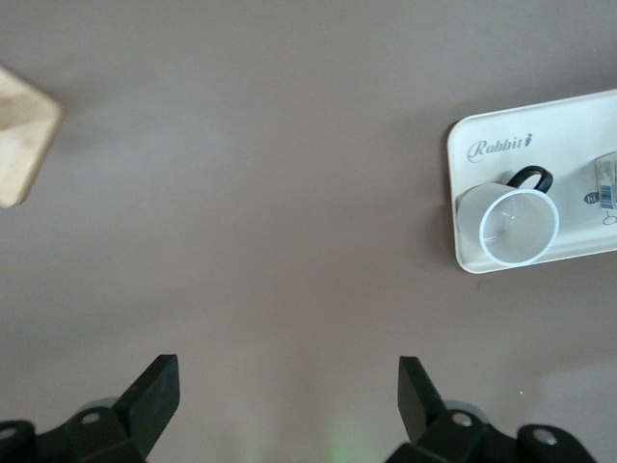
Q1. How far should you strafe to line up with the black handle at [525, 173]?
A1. 28.6 cm right

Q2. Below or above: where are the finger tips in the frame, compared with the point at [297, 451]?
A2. Above

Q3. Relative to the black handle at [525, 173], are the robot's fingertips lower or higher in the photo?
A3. Lower

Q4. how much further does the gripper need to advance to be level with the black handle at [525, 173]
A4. About 32.7 cm

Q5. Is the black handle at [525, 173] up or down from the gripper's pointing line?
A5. Up

